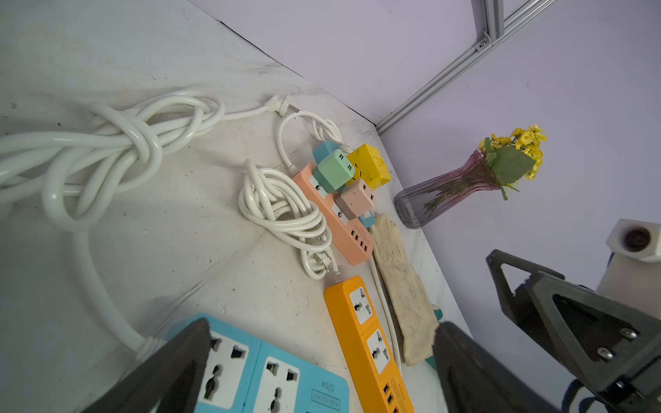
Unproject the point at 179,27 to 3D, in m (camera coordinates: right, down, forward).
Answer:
(-0.192, -0.217, 0.305)

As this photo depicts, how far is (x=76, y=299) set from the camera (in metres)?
0.14

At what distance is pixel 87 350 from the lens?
0.13m

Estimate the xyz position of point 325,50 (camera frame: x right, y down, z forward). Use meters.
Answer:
(0.001, -0.304, 0.492)

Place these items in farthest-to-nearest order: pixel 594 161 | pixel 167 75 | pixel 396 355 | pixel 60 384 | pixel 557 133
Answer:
pixel 557 133
pixel 594 161
pixel 396 355
pixel 167 75
pixel 60 384

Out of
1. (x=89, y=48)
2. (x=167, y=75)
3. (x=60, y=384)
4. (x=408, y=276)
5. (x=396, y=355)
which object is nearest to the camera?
(x=60, y=384)

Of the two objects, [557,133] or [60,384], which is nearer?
[60,384]

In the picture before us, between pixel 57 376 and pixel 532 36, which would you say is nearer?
pixel 57 376

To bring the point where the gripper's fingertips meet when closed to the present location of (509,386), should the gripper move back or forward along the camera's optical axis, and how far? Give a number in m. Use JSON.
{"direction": "back", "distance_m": 0.031}

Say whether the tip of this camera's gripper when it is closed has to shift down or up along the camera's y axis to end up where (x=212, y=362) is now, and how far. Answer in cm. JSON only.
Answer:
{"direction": "down", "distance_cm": 4.5}

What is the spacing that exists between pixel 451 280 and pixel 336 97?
0.60 meters

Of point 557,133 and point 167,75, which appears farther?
point 557,133

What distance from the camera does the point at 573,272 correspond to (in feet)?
1.78

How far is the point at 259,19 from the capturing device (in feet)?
1.29

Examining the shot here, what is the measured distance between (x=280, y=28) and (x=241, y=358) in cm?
47.3

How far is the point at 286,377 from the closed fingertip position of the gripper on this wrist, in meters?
0.12

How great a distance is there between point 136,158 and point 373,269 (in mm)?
336

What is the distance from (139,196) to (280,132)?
0.21 metres

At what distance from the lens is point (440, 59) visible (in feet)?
2.15

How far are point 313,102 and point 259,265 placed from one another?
39.1 centimetres

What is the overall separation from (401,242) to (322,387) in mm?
364

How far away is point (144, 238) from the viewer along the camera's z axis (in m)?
0.18

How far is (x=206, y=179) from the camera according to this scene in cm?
23.7

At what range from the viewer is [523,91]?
60.4 cm

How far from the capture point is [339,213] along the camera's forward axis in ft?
1.13

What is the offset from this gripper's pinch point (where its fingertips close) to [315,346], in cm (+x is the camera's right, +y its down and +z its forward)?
(-1.0, 9.2, 15.2)

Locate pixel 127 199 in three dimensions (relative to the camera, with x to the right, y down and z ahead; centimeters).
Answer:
(-15.3, -0.3, 18.0)
